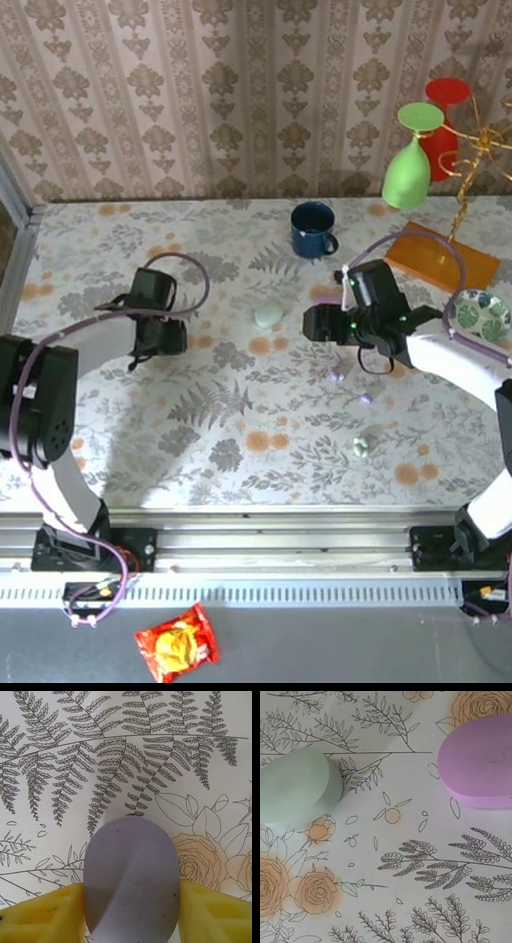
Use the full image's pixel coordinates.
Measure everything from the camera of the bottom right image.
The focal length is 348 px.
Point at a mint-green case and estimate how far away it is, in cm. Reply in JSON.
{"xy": [295, 788], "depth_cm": 20.1}
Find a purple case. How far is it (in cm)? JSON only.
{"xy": [509, 758], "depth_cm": 15.2}
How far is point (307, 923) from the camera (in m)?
0.212
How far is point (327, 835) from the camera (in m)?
0.217
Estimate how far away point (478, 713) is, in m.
0.189
